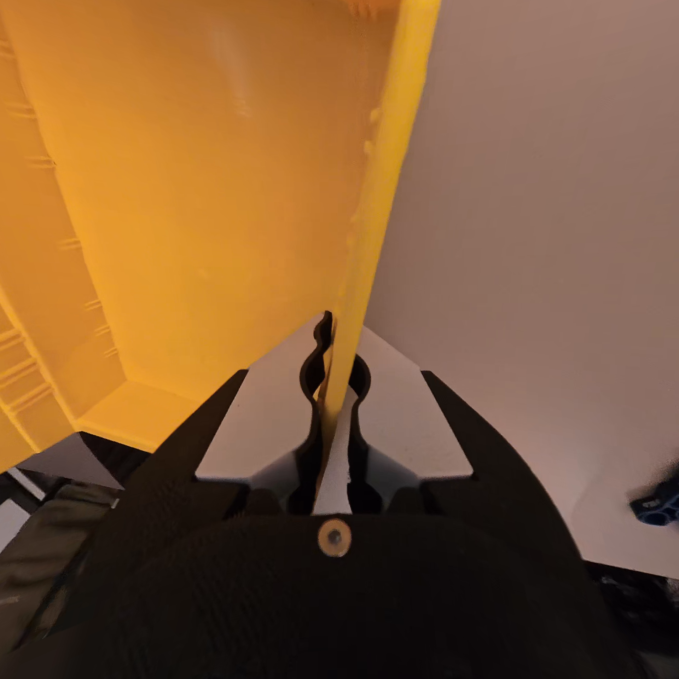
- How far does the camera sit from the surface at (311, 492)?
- About 16.2 cm
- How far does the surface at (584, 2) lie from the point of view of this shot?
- About 9.9 cm
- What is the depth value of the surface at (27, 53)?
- About 13.3 cm
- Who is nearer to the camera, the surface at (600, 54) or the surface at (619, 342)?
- The surface at (600, 54)
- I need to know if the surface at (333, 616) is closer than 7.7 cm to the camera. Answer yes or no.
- Yes
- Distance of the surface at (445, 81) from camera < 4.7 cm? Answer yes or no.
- No
